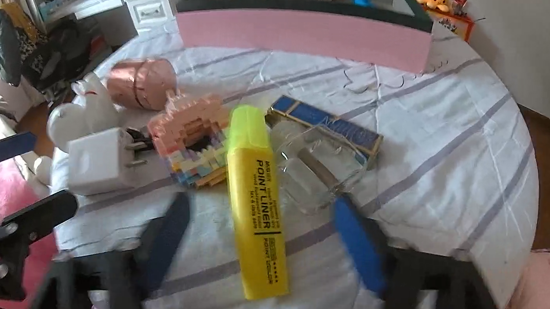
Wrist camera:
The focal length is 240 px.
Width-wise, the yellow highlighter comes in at 0.9 inches.
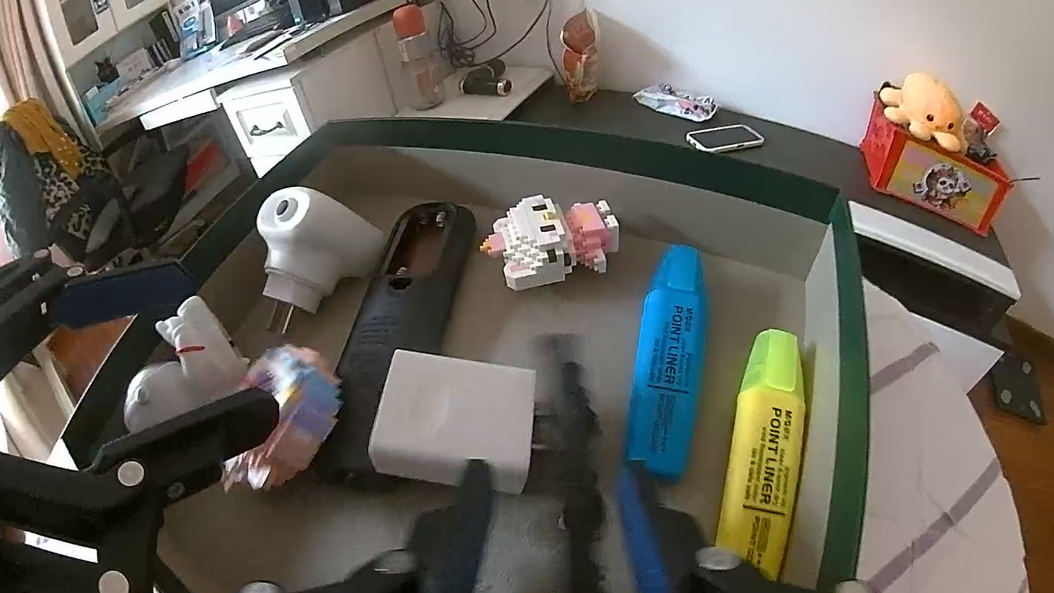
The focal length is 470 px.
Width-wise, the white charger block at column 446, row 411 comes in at 1.8 inches.
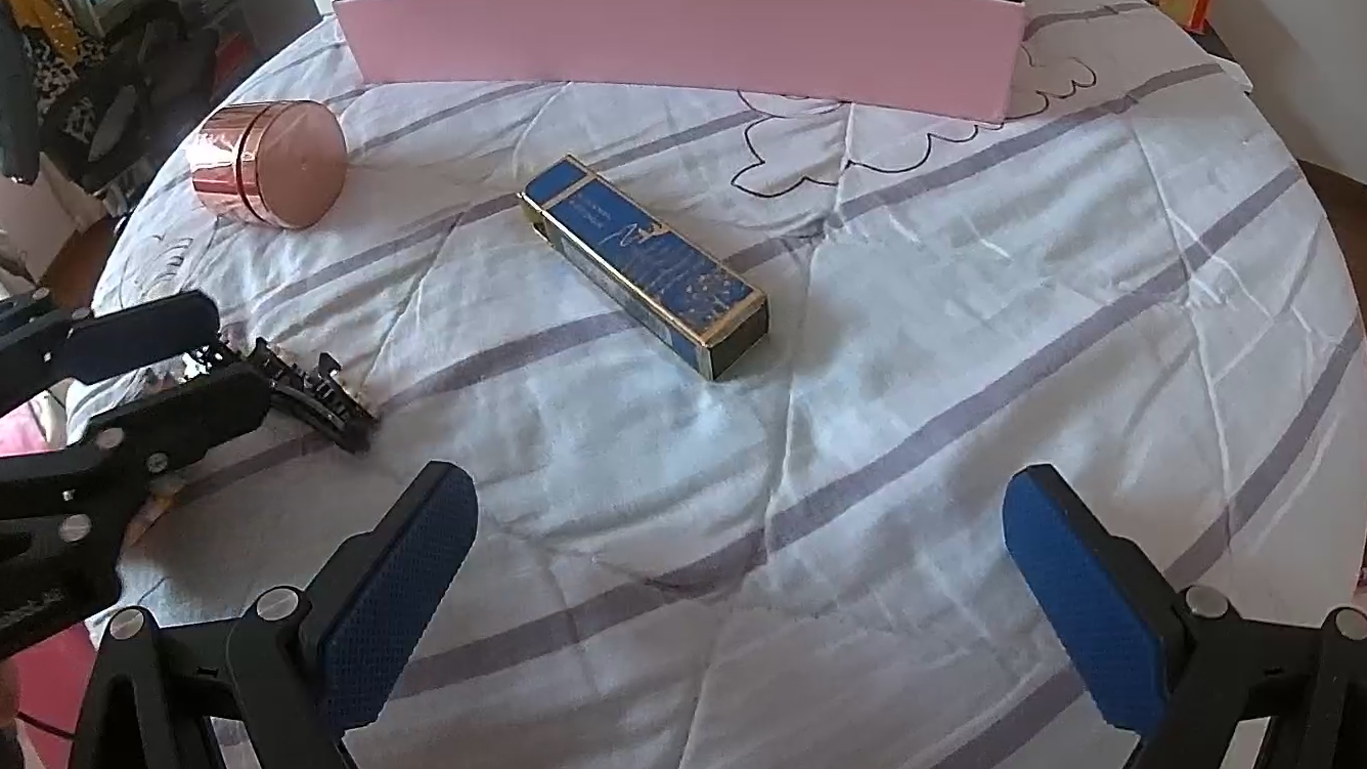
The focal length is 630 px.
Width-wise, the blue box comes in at 0.8 inches.
